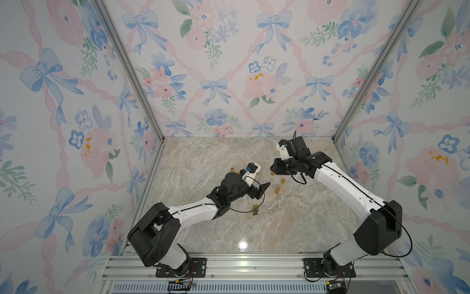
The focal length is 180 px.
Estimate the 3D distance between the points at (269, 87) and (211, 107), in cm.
35.3
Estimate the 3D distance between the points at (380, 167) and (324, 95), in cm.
47.1
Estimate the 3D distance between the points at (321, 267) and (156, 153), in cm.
110.4
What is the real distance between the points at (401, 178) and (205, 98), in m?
1.015
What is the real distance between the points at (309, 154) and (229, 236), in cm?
51.4
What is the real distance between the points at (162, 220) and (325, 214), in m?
0.770
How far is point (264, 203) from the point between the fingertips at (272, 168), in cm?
21.4
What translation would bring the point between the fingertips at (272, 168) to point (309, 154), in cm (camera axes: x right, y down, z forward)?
9.3, -6.4, -19.6
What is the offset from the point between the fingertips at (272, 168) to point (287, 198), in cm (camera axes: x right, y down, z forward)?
10.2, 16.3, 12.3
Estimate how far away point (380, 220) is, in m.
0.423
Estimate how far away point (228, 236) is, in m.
0.839
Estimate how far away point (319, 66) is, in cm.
91.1
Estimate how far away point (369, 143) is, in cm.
96.7
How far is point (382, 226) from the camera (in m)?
0.426
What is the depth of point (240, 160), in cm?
111.7
